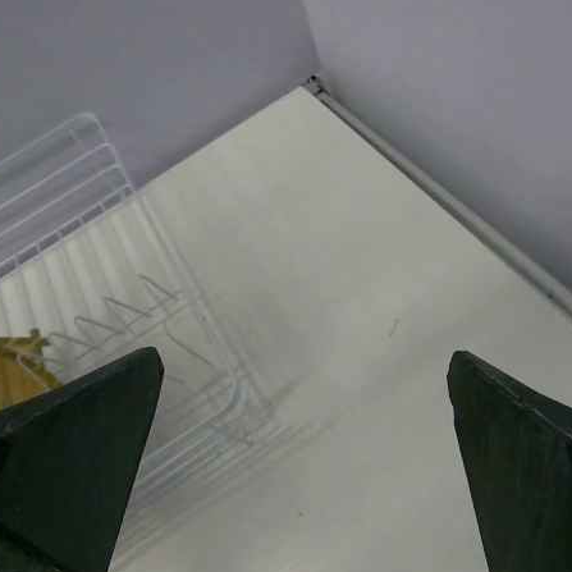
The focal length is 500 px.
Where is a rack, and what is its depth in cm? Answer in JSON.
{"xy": [46, 245], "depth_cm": 60.2}
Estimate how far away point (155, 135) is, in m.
0.590
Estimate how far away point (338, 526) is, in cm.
39.2
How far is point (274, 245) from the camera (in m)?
0.537
